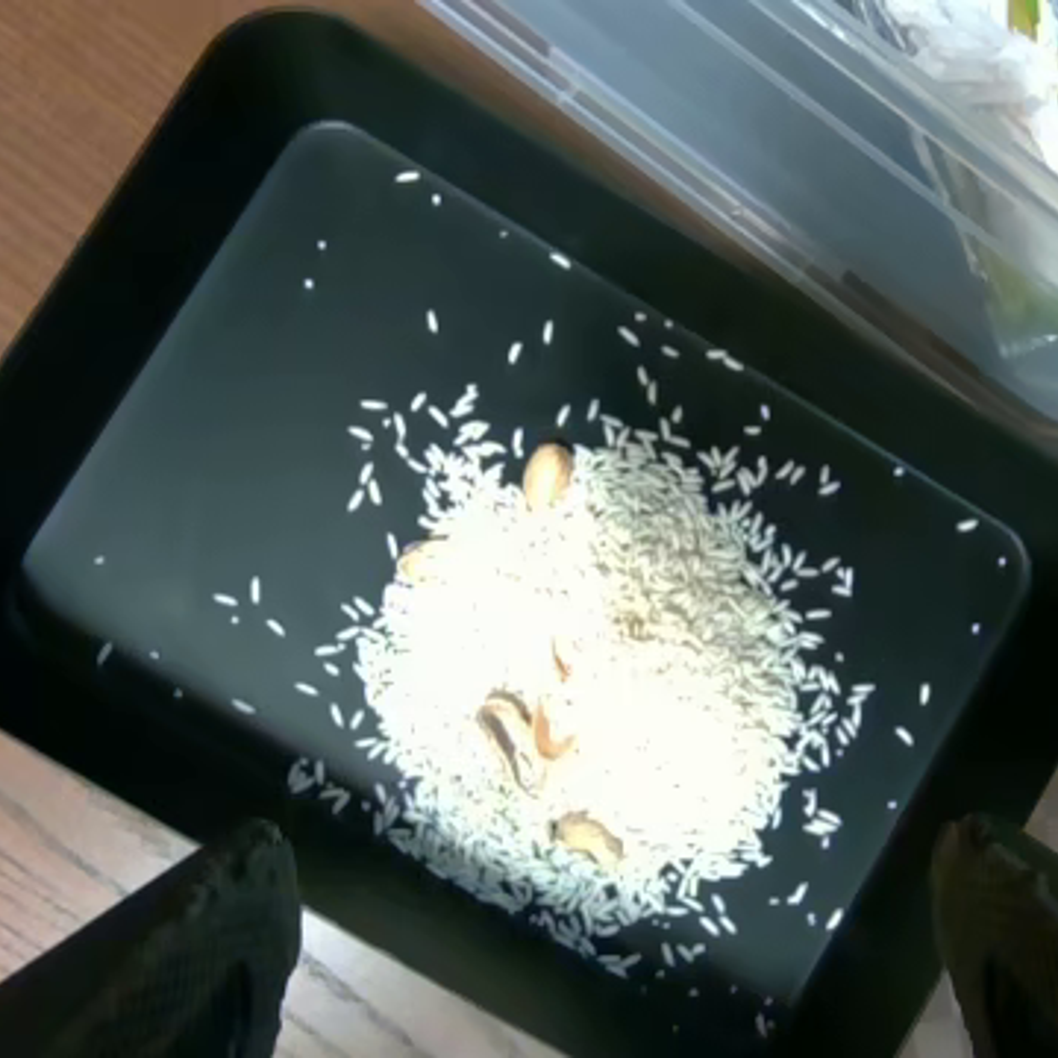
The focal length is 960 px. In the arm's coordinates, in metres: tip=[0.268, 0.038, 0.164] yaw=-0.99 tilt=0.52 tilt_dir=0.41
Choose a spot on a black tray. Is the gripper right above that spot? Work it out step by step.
Black tray: pixel (142, 474)
Where the gripper would land: (545, 689)
Gap right in the image ≈ -0.110 m
Gap up in the image ≈ 0.058 m
Image right, in the arm's axes = (cos(yaw), sin(yaw)) = (cos(-0.99), sin(-0.99)) = (0.549, -0.836)
Image up, in the arm's axes = (-sin(yaw), cos(yaw)) = (0.836, 0.549)
Move = gap right * image right + gap up * image up = -0.110 * (0.549, -0.836) + 0.058 * (0.836, 0.549) = (-0.012, 0.124) m
Goal = tip + move = (0.268, 0.038) + (-0.012, 0.124) = (0.256, 0.162) m
Length of the move = sqrt((-0.012)^2 + 0.124^2) = 0.125 m
Lined up (within 0.02 m)? 0.125 >= 0.02, so no
